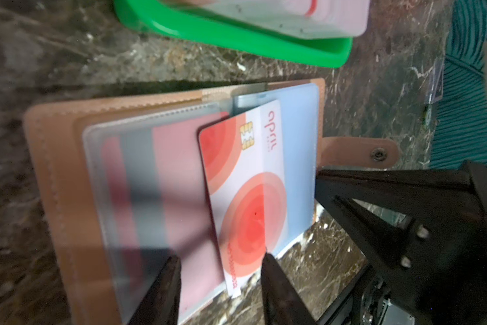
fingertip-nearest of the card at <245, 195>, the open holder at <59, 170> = The card
